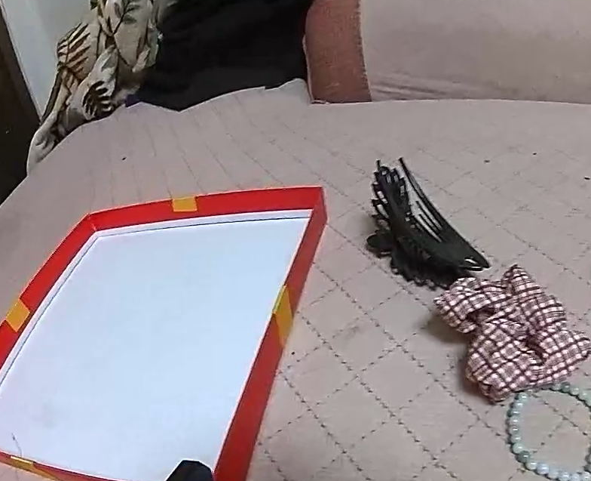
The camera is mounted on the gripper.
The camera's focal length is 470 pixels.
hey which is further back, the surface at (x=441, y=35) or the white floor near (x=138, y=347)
surface at (x=441, y=35)
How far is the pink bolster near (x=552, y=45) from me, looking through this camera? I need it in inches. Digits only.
20.6
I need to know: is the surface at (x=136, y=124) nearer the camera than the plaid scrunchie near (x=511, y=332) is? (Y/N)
N
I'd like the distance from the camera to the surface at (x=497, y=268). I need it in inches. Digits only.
11.8
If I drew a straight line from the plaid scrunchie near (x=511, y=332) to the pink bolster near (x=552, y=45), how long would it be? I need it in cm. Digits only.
49.7
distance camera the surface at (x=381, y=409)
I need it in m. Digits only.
0.232
